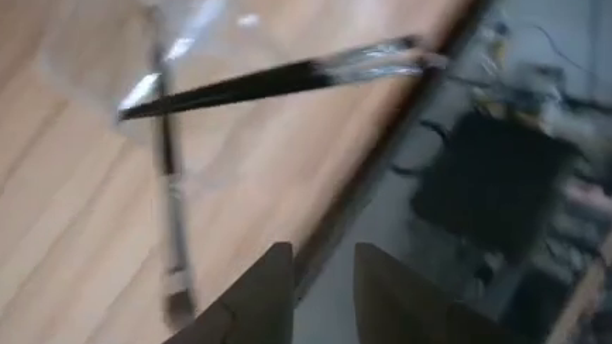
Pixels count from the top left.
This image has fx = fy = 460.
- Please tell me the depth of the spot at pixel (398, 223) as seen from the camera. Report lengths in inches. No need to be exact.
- Estimated at 75 in.
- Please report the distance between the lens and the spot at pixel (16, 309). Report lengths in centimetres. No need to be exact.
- Approximately 22 cm.
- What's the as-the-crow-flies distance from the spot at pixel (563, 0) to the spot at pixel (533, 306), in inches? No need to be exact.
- Somewhere around 75 in.
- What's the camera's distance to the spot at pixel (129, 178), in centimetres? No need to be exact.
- Close to 24 cm.
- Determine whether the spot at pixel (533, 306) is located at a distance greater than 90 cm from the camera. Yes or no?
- yes
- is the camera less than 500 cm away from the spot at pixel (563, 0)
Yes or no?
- yes
